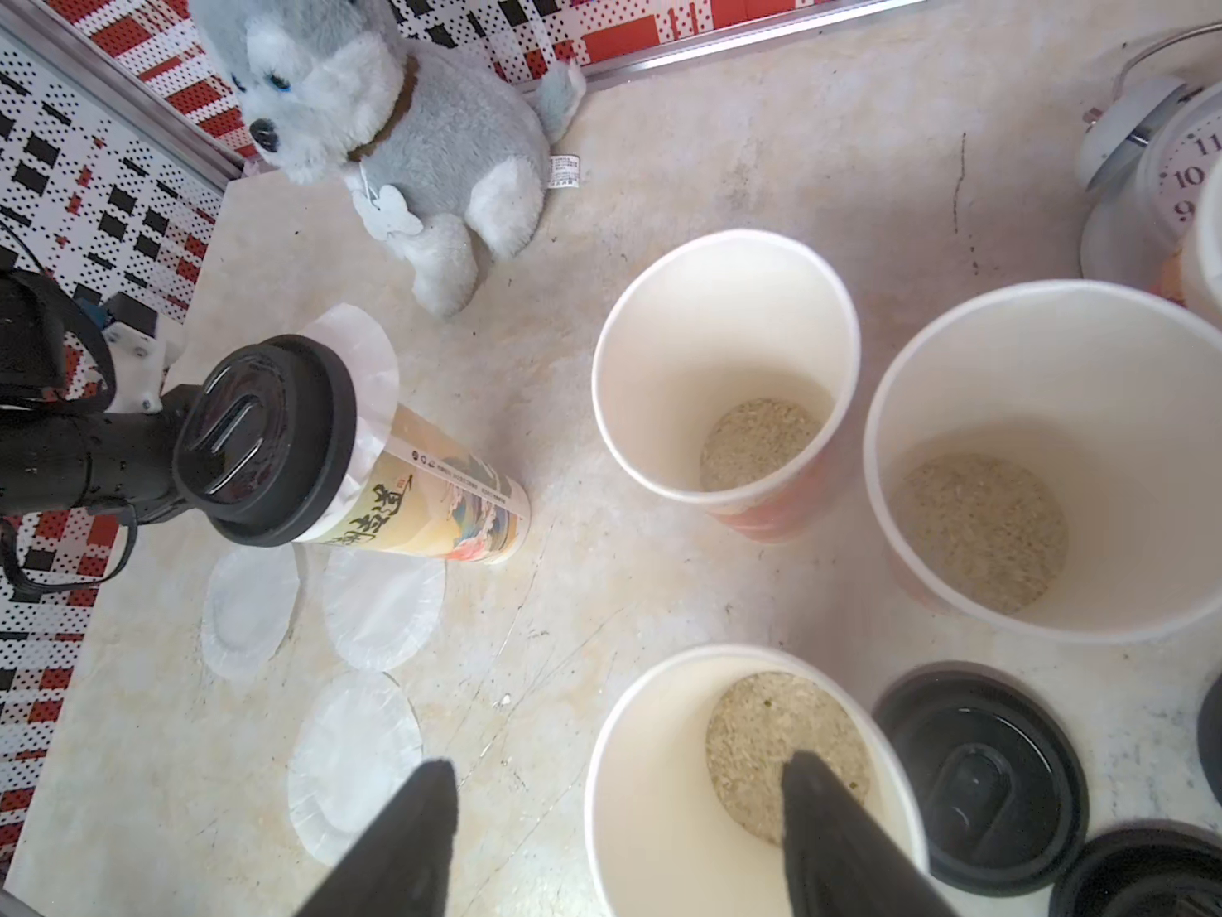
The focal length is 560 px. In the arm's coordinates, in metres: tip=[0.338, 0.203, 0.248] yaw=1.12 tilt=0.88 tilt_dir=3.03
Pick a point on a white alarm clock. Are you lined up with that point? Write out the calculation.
White alarm clock: pixel (1155, 142)
Going straight down, the gripper lands at: (760, 745)
Error right in the picture ≈ 0.200 m
Error up in the picture ≈ 0.247 m
Picture right, in the arm's axes = (cos(yaw), sin(yaw)) = (cos(1.12), sin(1.12)) = (0.436, 0.900)
Picture up, in the arm's axes = (-sin(yaw), cos(yaw)) = (-0.900, 0.436)
Move = error right × picture right + error up × picture up = 0.200 × (0.436, 0.900) + 0.247 × (-0.900, 0.436) = (-0.135, 0.288) m
Target = tip + move = (0.338, 0.203) + (-0.135, 0.288) = (0.203, 0.491) m
Distance to move = √((-0.135)² + 0.288²) = 0.318 m
Lined up (within 0.02 m)? 0.318 ≥ 0.02, so no
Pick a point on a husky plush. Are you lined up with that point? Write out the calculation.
Husky plush: pixel (371, 108)
Going straight down, the gripper lands at: (760, 745)
Error right in the picture ≈ -0.192 m
Error up in the picture ≈ 0.333 m
Picture right, in the arm's axes = (cos(yaw), sin(yaw)) = (cos(1.12), sin(1.12)) = (0.436, 0.900)
Picture up, in the arm's axes = (-sin(yaw), cos(yaw)) = (-0.900, 0.436)
Move = error right × picture right + error up × picture up = -0.192 × (0.436, 0.900) + 0.333 × (-0.900, 0.436) = (-0.383, -0.028) m
Target = tip + move = (0.338, 0.203) + (-0.383, -0.028) = (-0.045, 0.175) m
Distance to move = √((-0.383)² + (-0.028)²) = 0.384 m
Lined up (within 0.02 m)? 0.384 ≥ 0.02, so no
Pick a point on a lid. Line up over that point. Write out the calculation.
Lid: pixel (983, 754)
Going straight down, the gripper lands at: (760, 745)
Error right in the picture ≈ 0.093 m
Error up in the picture ≈ -0.003 m
Picture right, in the arm's axes = (cos(yaw), sin(yaw)) = (cos(1.12), sin(1.12)) = (0.436, 0.900)
Picture up, in the arm's axes = (-sin(yaw), cos(yaw)) = (-0.900, 0.436)
Move = error right × picture right + error up × picture up = 0.093 × (0.436, 0.900) + (-0.003) × (-0.900, 0.436) = (0.043, 0.082) m
Target = tip + move = (0.338, 0.203) + (0.043, 0.082) = (0.381, 0.285) m
Distance to move = √(0.043² + 0.082²) = 0.093 m
Lined up already (within 0.02 m)? 0.093 ≥ 0.02, so no
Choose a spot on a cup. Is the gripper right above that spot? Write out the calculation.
Cup: pixel (730, 325)
Going straight down, the gripper lands at: (760, 745)
Error right in the picture ≈ 0.010 m, after correcting for the viewing angle (in raw pixels, the point is left of the landing spot)
Error up in the picture ≈ 0.153 m
Picture right, in the arm's axes = (cos(yaw), sin(yaw)) = (cos(1.12), sin(1.12)) = (0.436, 0.900)
Picture up, in the arm's axes = (-sin(yaw), cos(yaw)) = (-0.900, 0.436)
Move = error right × picture right + error up × picture up = 0.010 × (0.436, 0.900) + 0.153 × (-0.900, 0.436) = (-0.133, 0.076) m
Target = tip + move = (0.338, 0.203) + (-0.133, 0.076) = (0.205, 0.279) m
Distance to move = √((-0.133)² + 0.076²) = 0.153 m
Lined up (within 0.02 m)? 0.153 ≥ 0.02, so no
